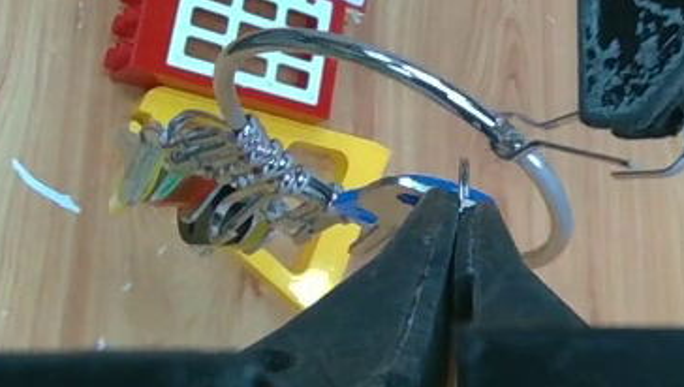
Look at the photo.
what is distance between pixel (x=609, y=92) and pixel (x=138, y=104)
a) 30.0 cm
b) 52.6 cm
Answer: a)
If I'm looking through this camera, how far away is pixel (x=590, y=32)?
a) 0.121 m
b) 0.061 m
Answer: a)
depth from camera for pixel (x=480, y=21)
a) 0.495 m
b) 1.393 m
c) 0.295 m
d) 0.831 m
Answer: a)
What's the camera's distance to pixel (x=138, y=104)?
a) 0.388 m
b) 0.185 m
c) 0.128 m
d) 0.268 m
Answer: a)
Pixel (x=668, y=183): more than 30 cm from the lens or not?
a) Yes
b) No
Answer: a)
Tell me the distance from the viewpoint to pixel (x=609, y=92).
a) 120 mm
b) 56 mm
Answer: a)
